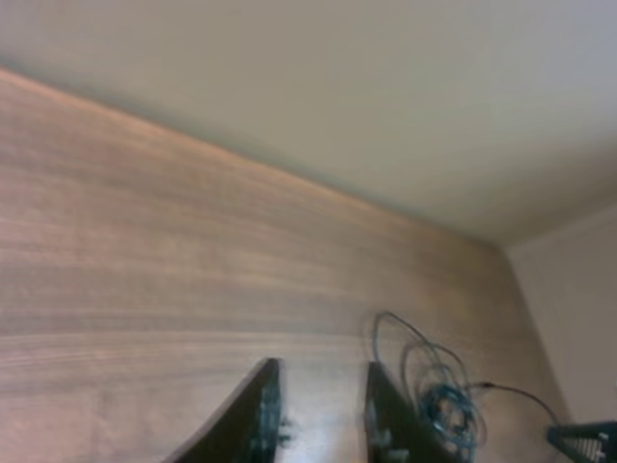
range to the point at <104, 323> - 34.6 centimetres
nearest pick (the point at <315, 356>, the point at <176, 278>) - the point at <176, 278>
nearer of the point at <401, 136> and the point at <530, 196> - the point at <401, 136>
the point at <131, 245> depth - 39.3 centimetres
sensor-to-point at <514, 28> distance - 44.4 centimetres
